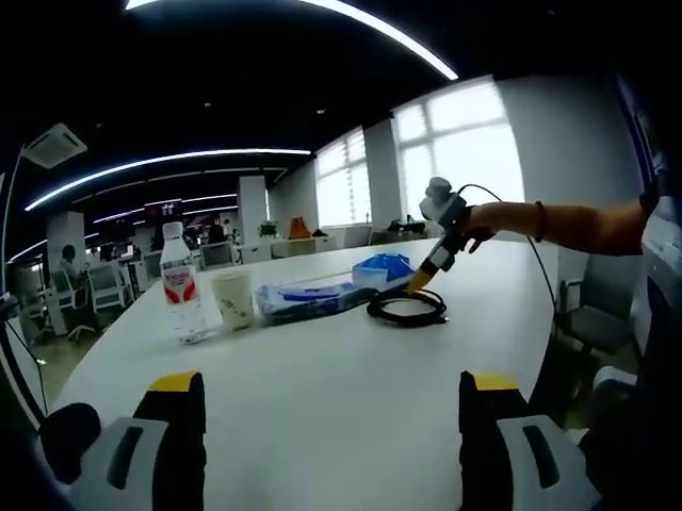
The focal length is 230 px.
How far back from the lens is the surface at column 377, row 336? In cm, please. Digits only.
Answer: 28.0
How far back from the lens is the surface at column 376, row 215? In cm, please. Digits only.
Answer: 355.2
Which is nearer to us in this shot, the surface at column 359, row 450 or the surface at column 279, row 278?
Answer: surface at column 359, row 450
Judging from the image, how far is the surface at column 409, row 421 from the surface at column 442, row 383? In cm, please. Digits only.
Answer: 5.5
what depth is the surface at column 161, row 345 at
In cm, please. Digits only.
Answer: 25.4
